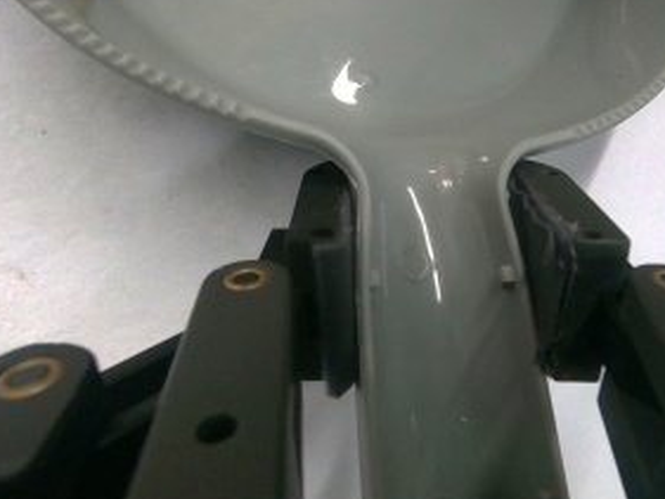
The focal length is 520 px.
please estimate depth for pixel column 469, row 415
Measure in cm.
8.2
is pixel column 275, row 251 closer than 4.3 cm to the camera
Nope
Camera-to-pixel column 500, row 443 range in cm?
7.9
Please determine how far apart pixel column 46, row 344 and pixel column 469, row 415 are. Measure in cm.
6.1
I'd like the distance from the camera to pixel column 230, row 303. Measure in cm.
7.5
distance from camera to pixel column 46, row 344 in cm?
6.9
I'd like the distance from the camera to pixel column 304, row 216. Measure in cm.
8.9
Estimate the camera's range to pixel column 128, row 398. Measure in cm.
7.5
